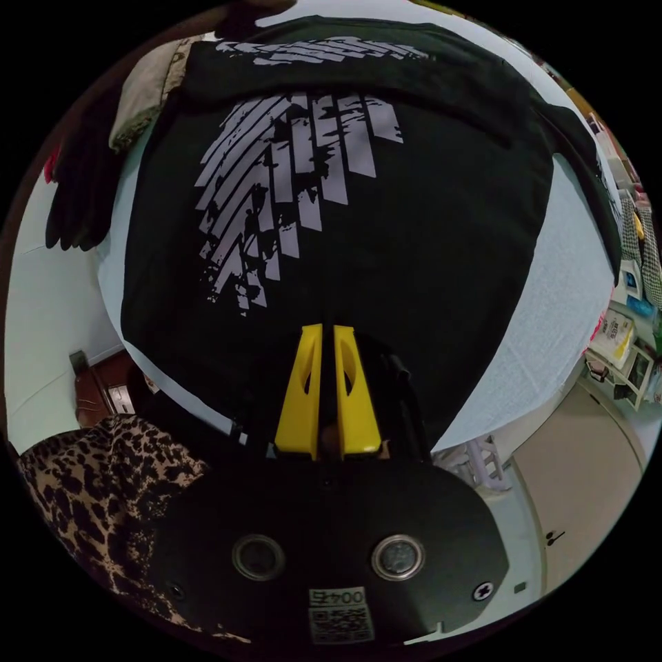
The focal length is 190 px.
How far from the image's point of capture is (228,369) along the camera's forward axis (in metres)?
0.225

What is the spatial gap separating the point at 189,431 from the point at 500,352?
1.714ft

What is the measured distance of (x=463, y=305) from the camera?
145 millimetres

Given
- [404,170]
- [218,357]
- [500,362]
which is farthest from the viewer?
[218,357]

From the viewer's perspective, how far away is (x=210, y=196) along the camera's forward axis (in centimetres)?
15.3

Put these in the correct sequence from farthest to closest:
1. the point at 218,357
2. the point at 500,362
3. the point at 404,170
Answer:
the point at 218,357
the point at 500,362
the point at 404,170

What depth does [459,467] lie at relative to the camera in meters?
1.165

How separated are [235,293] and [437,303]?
0.652 feet

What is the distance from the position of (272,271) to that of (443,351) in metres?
0.179

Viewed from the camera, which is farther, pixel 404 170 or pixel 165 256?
pixel 165 256

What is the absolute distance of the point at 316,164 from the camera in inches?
5.08

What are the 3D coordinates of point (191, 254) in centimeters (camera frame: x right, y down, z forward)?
(-16.7, -9.8, 18.2)

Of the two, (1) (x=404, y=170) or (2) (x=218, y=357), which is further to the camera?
(2) (x=218, y=357)

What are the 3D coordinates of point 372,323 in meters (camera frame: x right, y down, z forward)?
(0.038, -0.012, 0.168)

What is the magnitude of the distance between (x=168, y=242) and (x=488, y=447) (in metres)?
1.945

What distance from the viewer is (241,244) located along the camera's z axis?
168 mm

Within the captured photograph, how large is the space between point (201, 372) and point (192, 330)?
0.207ft

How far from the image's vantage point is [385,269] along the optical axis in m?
0.151

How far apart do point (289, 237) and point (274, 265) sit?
3.0 cm

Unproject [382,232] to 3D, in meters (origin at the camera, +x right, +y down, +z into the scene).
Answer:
(0.043, -0.085, 0.142)

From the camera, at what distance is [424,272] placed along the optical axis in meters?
0.145

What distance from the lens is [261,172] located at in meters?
0.138
